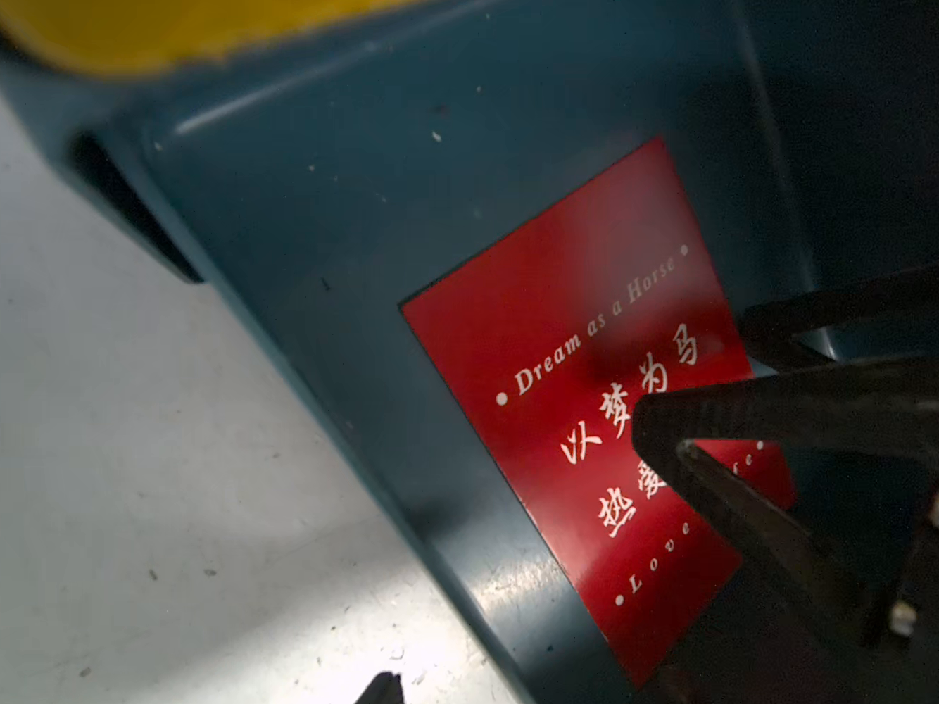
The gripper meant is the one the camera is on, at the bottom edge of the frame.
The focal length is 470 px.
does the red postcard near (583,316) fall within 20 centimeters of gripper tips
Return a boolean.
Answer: true
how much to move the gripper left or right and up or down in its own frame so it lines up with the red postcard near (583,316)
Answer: right 1.9 centimeters; up 5.0 centimeters
